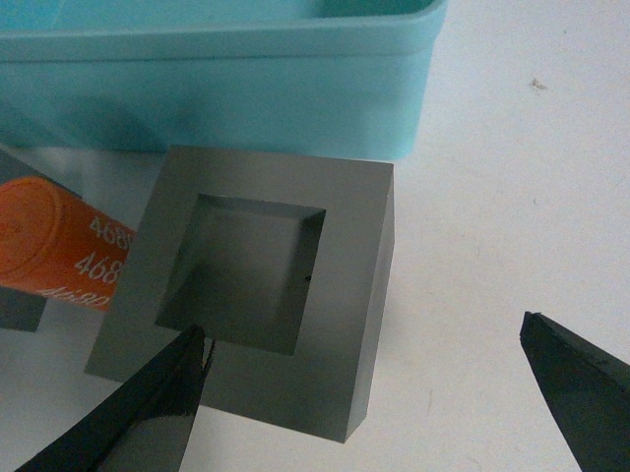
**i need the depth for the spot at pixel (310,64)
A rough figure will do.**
about 15 cm

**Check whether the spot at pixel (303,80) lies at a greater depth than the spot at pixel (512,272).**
nope

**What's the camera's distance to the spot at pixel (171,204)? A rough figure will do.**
about 15 cm

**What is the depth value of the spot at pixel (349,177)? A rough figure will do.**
about 14 cm

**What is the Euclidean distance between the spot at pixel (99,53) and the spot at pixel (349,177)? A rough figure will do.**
about 12 cm

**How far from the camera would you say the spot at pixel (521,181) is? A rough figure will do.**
about 21 cm

